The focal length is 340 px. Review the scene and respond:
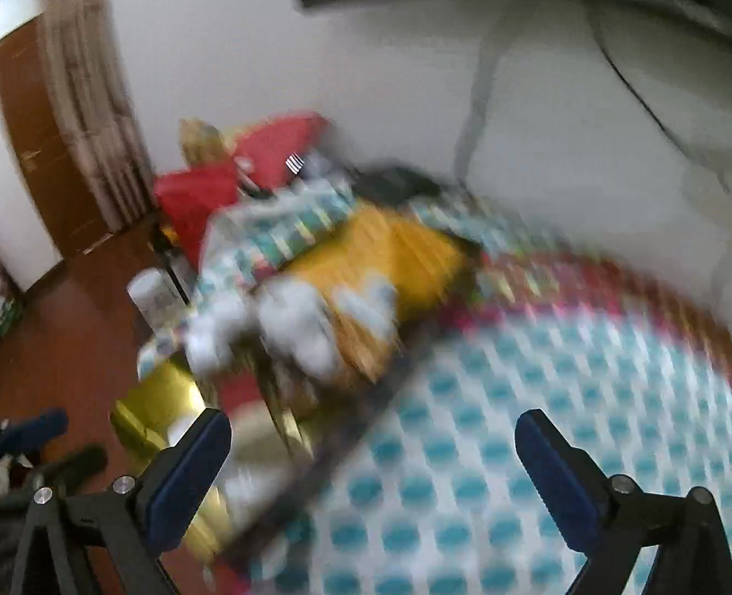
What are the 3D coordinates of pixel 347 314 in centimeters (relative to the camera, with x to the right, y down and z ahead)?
(-1.2, 1.2, 22.7)

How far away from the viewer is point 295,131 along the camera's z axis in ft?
1.842

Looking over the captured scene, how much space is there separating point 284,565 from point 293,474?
0.235ft

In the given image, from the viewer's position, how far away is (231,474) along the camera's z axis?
0.582 ft

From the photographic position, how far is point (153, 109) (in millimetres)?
1374

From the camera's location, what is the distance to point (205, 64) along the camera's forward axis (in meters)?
0.762

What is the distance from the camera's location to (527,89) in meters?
0.315

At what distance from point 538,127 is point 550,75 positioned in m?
0.072

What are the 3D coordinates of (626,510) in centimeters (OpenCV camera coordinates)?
(5.8, 4.6, 4.7)

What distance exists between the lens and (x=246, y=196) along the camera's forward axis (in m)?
0.472

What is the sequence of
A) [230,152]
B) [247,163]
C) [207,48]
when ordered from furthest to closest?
[207,48] > [230,152] > [247,163]

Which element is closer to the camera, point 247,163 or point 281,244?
point 281,244

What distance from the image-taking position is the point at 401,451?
0.718ft

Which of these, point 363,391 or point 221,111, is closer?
point 363,391

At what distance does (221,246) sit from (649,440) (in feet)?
1.833

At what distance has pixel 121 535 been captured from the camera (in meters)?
0.043

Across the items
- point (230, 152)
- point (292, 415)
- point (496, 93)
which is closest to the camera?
point (292, 415)

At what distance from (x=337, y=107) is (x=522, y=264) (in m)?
0.429

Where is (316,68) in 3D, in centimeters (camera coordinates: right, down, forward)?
(-9.3, -42.6, 51.9)

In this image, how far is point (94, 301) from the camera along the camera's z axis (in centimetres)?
149.3

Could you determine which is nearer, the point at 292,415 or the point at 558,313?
the point at 292,415

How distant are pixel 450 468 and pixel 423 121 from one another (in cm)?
45.1

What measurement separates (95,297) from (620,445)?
222.9cm
